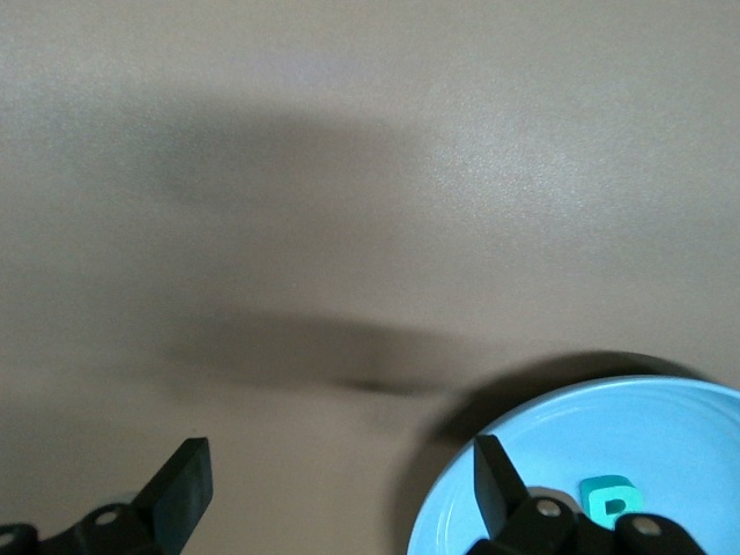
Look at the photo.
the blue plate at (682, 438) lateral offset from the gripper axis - right by 16 cm
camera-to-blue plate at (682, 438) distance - 21 cm
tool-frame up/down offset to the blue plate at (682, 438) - down by 2 cm
